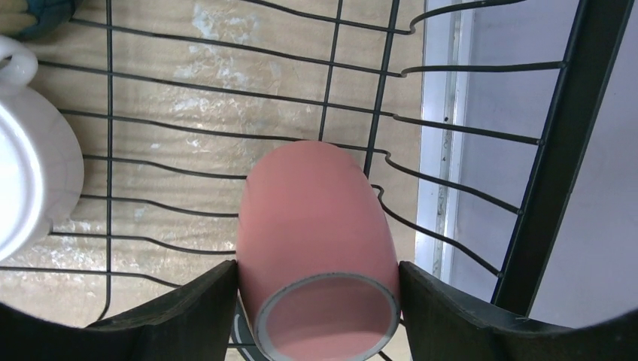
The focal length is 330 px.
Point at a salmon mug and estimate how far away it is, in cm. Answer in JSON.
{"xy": [317, 255], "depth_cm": 12.4}
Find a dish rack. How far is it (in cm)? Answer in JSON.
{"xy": [585, 64], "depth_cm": 10.2}
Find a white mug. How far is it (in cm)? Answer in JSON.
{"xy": [41, 154], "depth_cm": 16.3}
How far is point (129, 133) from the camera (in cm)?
22.3
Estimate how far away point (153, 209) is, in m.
0.239
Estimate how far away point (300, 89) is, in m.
0.234
